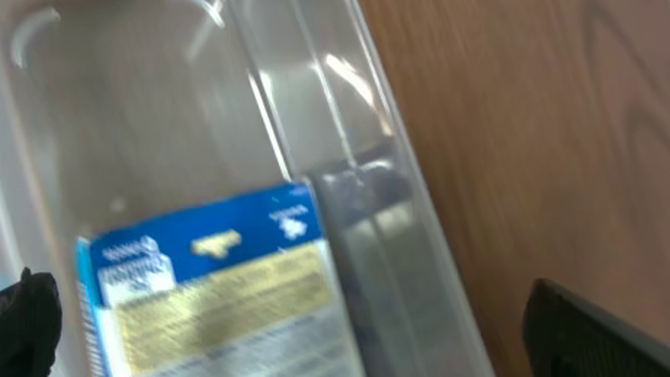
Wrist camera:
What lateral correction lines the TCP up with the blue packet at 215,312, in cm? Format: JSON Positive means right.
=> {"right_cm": -3.1}
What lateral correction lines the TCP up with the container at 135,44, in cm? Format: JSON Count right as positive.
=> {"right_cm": -7.8}
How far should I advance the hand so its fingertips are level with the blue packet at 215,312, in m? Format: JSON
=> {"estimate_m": 0.074}
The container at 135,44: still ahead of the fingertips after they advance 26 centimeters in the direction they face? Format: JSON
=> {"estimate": false}
